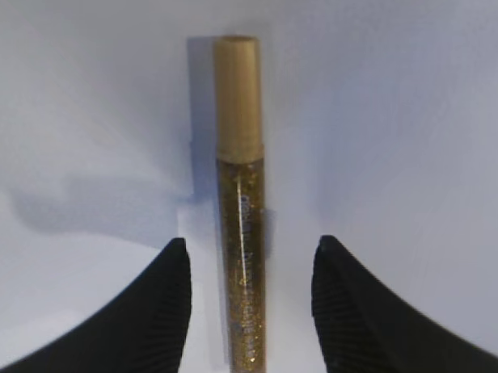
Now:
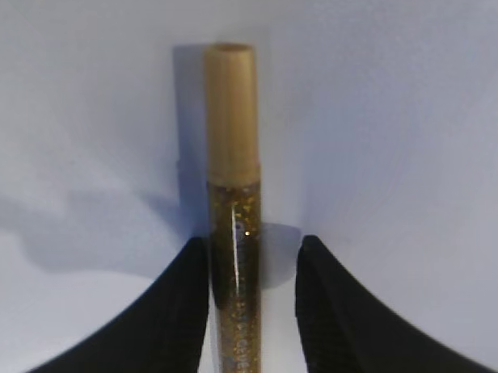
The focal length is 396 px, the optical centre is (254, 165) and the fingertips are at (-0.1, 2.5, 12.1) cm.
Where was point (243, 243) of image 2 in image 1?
[248, 215]
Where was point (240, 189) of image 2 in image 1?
[245, 165]
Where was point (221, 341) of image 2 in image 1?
[229, 307]
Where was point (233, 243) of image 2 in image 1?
[239, 214]
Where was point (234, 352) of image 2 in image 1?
[240, 318]
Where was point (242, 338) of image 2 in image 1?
[248, 305]
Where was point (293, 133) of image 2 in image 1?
[295, 118]
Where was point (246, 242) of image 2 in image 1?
[251, 214]
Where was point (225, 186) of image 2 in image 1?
[232, 162]
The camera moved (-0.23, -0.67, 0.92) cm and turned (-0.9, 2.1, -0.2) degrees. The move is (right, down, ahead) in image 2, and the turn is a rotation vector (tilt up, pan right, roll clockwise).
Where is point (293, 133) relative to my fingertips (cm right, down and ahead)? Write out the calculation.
In image 1: (295, 118)
Lens distortion: small
Corrected for the turn = (295, 118) rotated by (0.9, -2.1, 0.2) degrees = (281, 112)
Disparity in y = 112 − 133 = -21 px
Pixels from centre = 112 − 165 = -53 px
Depth = (focal length × move down − pixels from centre × move ahead) / disparity = (396 × (-0.67) − (-53) × 0.92) / (-21) = (-265.32 − (-48.76)) / (-21) = -216.56 / (-21) = 10.3 cm
Right of the camera = (x − centre x) × depth / focal length = (293 − 254) × 10.3 / 396 = 1.0 cm
Down from the camera = (y − centre y) × depth / focal length = (133 − 165) × 10.3 / 396 = -0.8 cm
Offset = (right, down, depth) − fingertips = (1.0, -0.8, 10.3) − (-0.1, 2.5, 12.1) = (1.1, -3.3, -1.8) cm
Would the fingertips close on that exact spot? no
